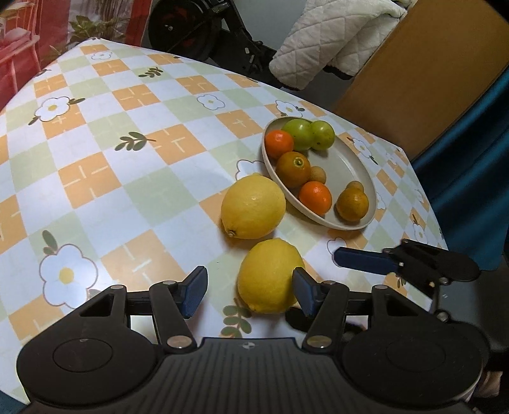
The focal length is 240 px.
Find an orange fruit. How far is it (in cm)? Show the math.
Pixel: (315, 196)
Opposite edges: (307, 208), (325, 185)
Size in pixels = √((325 − 307)² + (208 − 185)²) = 29 px
Actual size ≈ 3.4 cm
Distance from the camera = focal length × actual size / size in pixels = 240 × 3.4 / 29 = 28.1 cm
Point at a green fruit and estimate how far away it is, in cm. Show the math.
Pixel: (299, 128)
Opposite edges: (292, 119), (309, 148)
Size in pixels = √((309 − 292)² + (148 − 119)²) = 34 px
Actual size ≈ 4.6 cm
Distance from the camera = focal length × actual size / size in pixels = 240 × 4.6 / 34 = 32.5 cm
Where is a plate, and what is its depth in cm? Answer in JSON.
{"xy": [342, 166], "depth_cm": 36.7}
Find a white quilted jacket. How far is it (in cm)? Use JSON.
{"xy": [338, 33], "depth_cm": 55.6}
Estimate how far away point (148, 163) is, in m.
0.235
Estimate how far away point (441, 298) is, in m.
0.114
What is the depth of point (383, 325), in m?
0.060
